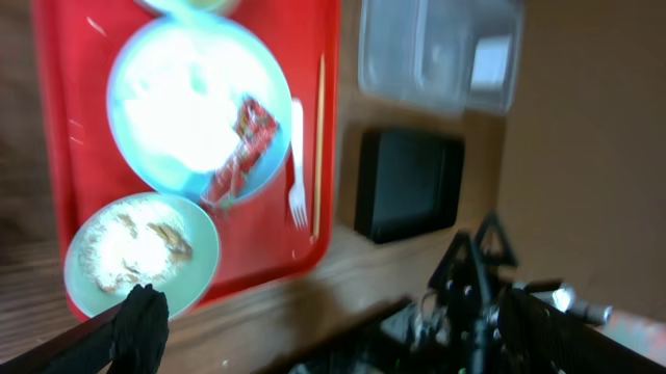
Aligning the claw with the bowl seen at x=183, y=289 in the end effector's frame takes 15.1 centimeters to the left and 16.9 centimeters down.
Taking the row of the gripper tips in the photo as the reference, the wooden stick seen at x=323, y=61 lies above it.
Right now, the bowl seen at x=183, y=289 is 29.4 centimeters from the gripper tips.
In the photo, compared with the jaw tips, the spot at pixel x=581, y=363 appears lower.
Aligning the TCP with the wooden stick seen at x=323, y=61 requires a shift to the left.
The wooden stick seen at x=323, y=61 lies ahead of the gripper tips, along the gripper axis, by 39.6 centimeters.
